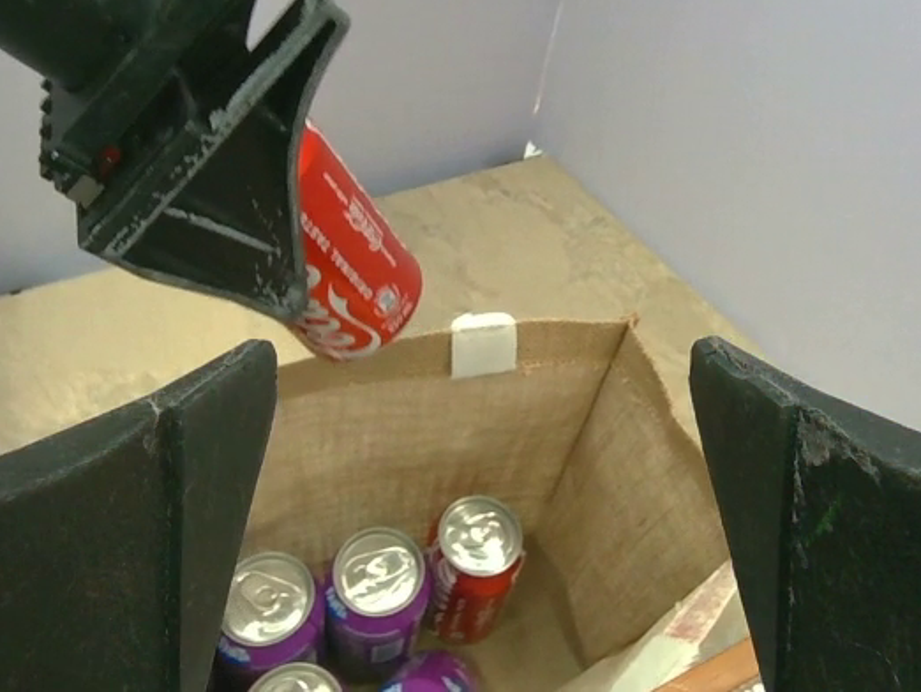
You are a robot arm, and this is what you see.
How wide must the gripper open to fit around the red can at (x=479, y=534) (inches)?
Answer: I'd say 2.2 in.
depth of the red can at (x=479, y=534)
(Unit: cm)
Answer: The camera is 44.4 cm from the red can at (x=479, y=534).
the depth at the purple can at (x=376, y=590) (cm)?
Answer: About 41.0 cm.
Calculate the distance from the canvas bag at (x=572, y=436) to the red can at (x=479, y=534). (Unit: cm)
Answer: It's about 8.9 cm.
